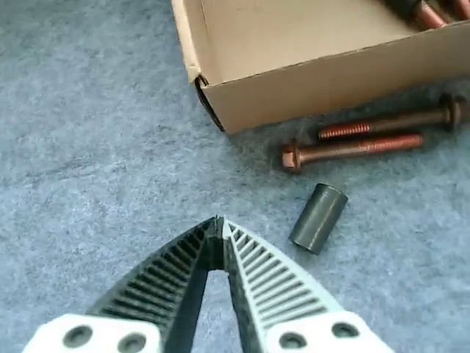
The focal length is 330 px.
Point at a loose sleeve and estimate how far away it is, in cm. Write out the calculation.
Location: (317, 219)
Edge pixels: (302, 247), (334, 188)
Apparent size = √((334 - 302)² + (247 - 188)²) = 67 px
Actual size ≈ 3.4 cm
Distance = focal length × actual size / apparent size = 330 × 3.4 / 67 = 16.7 cm
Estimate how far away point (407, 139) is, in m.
0.173
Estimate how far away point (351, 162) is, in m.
0.182
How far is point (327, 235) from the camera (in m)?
0.164
